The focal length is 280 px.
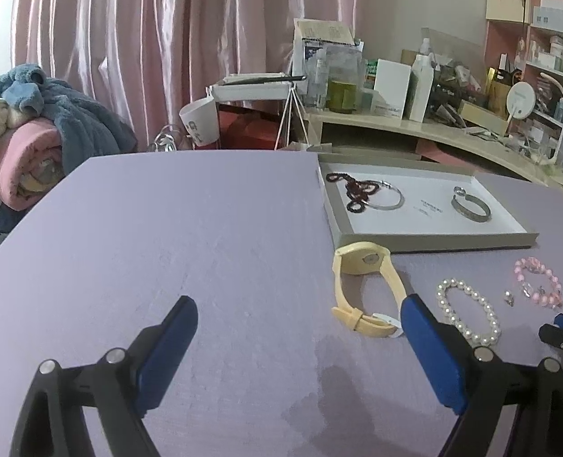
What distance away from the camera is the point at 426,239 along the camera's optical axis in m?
0.248

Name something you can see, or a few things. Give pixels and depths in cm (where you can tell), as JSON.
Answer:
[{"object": "watch", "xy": [366, 287], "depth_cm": 22.7}, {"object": "pearl bracelet", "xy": [469, 309]}]

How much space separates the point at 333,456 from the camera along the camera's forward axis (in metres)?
0.119

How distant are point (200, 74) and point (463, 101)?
3.393 ft

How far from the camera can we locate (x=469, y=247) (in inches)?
10.14

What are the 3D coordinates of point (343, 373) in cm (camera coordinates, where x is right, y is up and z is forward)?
(4.1, -9.9, 16.6)

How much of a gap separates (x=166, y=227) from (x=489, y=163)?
90.9 cm

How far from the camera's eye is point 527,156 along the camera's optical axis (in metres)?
0.678

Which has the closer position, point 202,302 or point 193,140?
point 202,302

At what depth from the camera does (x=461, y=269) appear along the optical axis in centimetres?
24.0

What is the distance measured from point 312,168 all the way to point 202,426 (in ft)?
1.203

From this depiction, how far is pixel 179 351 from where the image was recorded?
8.8cm

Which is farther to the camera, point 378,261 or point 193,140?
point 193,140

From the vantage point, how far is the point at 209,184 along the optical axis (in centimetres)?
36.9

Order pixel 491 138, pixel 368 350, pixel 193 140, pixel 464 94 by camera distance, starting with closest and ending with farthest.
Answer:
1. pixel 368 350
2. pixel 193 140
3. pixel 491 138
4. pixel 464 94

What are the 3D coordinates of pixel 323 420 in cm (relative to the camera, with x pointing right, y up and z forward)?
(2.4, -12.0, 13.9)

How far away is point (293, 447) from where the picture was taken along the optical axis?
0.125 metres

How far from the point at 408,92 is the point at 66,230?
98.6cm
